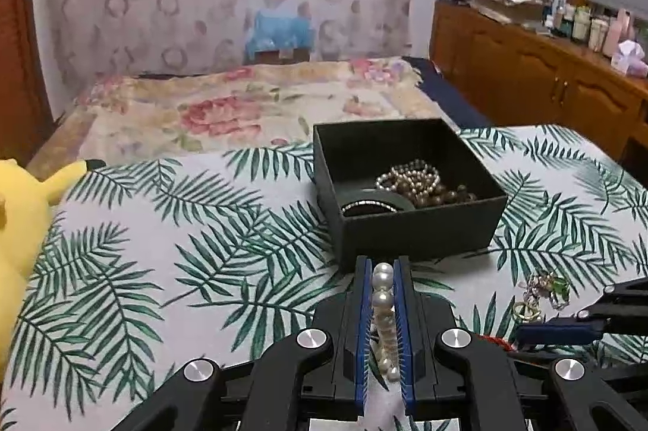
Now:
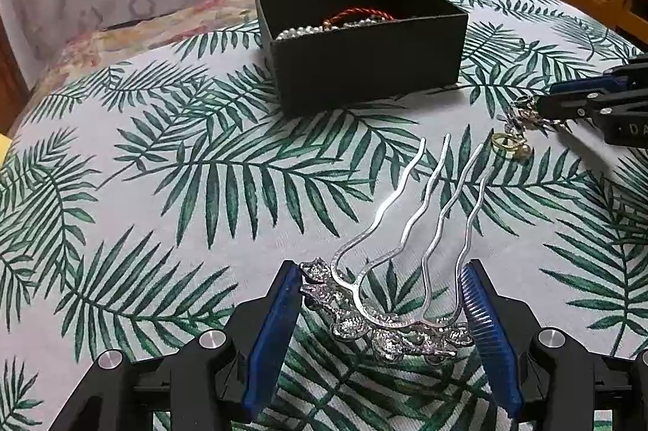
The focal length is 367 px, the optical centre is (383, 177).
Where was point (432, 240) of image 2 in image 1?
hidden
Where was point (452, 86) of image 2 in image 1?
[483, 250]
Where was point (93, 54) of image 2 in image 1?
[123, 100]
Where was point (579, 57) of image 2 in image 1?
[594, 210]
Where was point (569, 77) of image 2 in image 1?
[583, 237]
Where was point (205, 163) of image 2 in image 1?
[270, 307]
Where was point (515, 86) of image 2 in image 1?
[536, 249]
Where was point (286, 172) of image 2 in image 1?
hidden
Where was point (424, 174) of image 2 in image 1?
hidden
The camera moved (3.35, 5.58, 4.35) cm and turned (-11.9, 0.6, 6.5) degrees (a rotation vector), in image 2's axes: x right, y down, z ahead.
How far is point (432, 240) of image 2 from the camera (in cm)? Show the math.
In image 1: hidden, so can't triangulate
Estimated depth ≈ 17.0 cm
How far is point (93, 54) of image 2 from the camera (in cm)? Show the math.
In image 1: (123, 100)
Lens distortion: too large to triangulate
Estimated depth ≈ 90.8 cm
